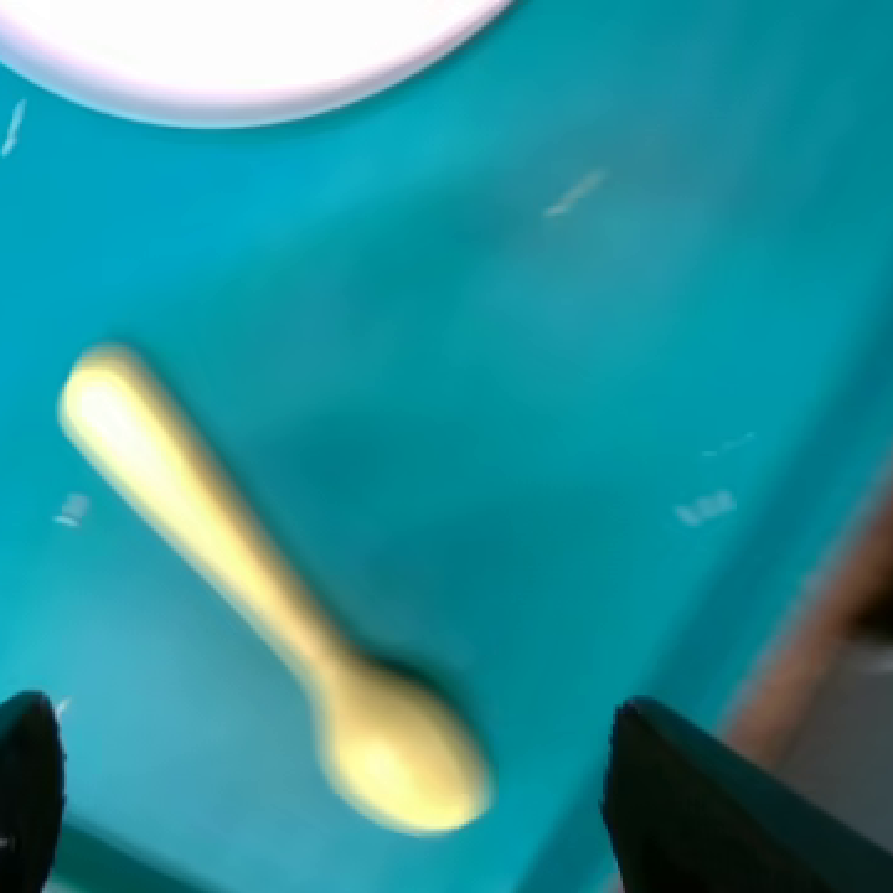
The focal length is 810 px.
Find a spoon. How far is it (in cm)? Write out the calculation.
Location: (254, 596)
Edge pixels: (67, 382), (462, 827)
Span in pixels = sqrt((462 - 67)**2 + (827 - 382)**2) = 595 px
Actual span ~ 17.0 cm
Distance = focal length * actual span / span in pixels = 810 * 17.0 / 595 = 23.1 cm
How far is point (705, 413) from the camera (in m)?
0.208
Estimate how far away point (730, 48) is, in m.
0.194
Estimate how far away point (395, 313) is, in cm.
21.1
